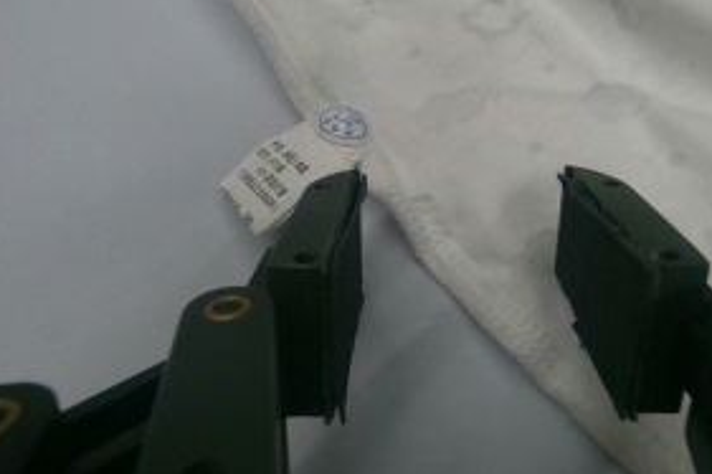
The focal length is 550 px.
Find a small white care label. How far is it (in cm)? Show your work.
Pixel: (295, 158)
Edges: (237, 209), (325, 140)
Span in pixels = √((325 - 237)² + (209 - 140)²) = 112 px
Real span ≈ 2.1 cm
Depth = focal length · real span / span in pixels = 550 · 2.1 / 112 = 10.3 cm
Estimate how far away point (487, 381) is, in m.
0.097
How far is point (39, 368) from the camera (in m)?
0.103
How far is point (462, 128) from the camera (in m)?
0.109
